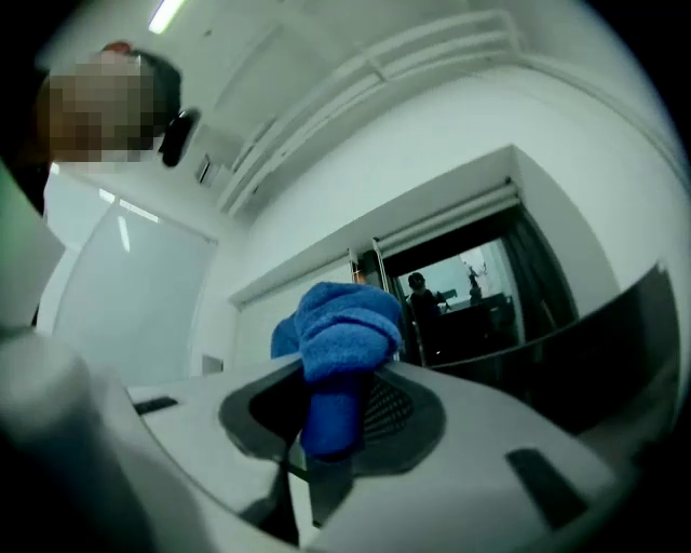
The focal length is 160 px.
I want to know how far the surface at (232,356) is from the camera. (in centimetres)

Estimated at 122.0 cm.

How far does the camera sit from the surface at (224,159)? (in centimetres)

Roughly 137.4 cm.

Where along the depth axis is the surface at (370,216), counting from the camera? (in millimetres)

Somewhere near 662 mm.

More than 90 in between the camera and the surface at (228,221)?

no

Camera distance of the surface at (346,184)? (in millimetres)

Depth: 846 mm.

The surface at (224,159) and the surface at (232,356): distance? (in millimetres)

~2063 mm

